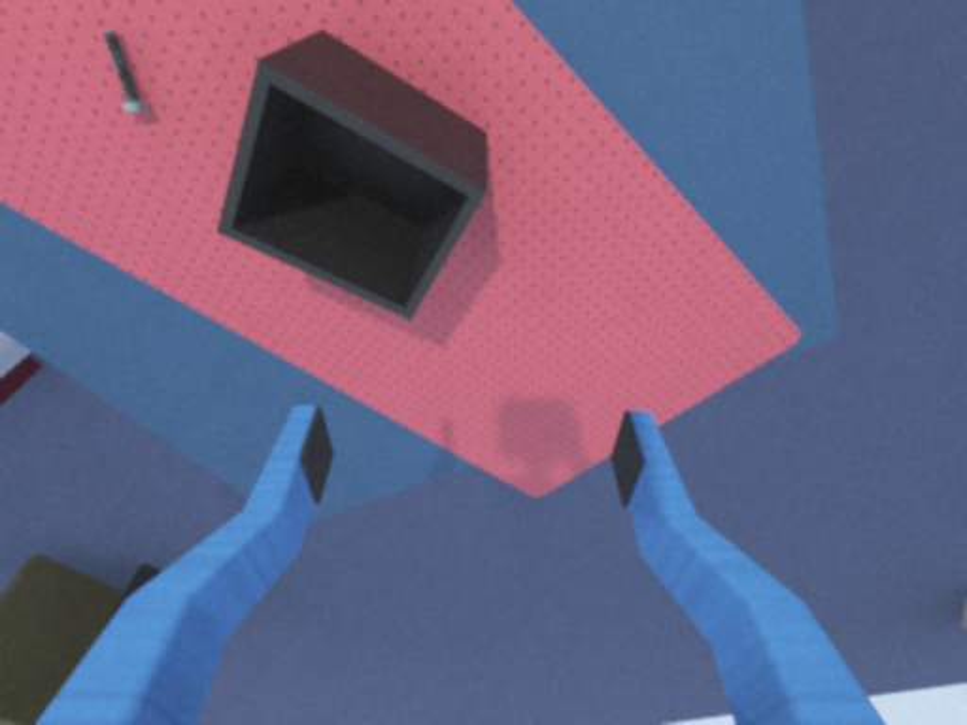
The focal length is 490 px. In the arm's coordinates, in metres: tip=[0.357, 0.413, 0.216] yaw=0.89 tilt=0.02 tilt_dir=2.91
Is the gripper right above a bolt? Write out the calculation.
Bolt: at (123, 74)
Where the gripper would land: (480, 174)
Gap right in the picture ≈ -0.174 m
Gap up in the picture ≈ 0.045 m
Picture right, in the arm's axes = (cos(yaw), sin(yaw)) = (cos(0.89), sin(0.89)) = (0.629, 0.777)
Picture up, in the arm's axes = (-sin(yaw), cos(yaw)) = (-0.777, 0.629)
Move = gap right × picture right + gap up × picture up = -0.174 × (0.629, 0.777) + 0.045 × (-0.777, 0.629) = (-0.144, -0.107) m
New position = tip + move = (0.357, 0.413) + (-0.144, -0.107) = (0.213, 0.306) m
Distance to move = √((-0.144)² + (-0.107)²) = 0.179 m
Lined up (within 0.02 m)? 0.179 ≥ 0.02, so no
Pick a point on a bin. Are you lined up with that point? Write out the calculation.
Bin: at (350, 182)
Where the gripper would land: (480, 174)
Gap right in the picture ≈ -0.074 m
Gap up in the picture ≈ -0.006 m
Picture right, in the arm's axes = (cos(yaw), sin(yaw)) = (cos(0.89), sin(0.89)) = (0.629, 0.777)
Picture up, in the arm's axes = (-sin(yaw), cos(yaw)) = (-0.777, 0.629)
Move = gap right × picture right + gap up × picture up = -0.074 × (0.629, 0.777) + (-0.006) × (-0.777, 0.629) = (-0.042, -0.061) m
New position = tip + move = (0.357, 0.413) + (-0.042, -0.061) = (0.315, 0.352) m
Distance to move = √((-0.042)² + (-0.061)²) = 0.074 m
Lined up (within 0.02 m)? 0.074 ≥ 0.02, so no
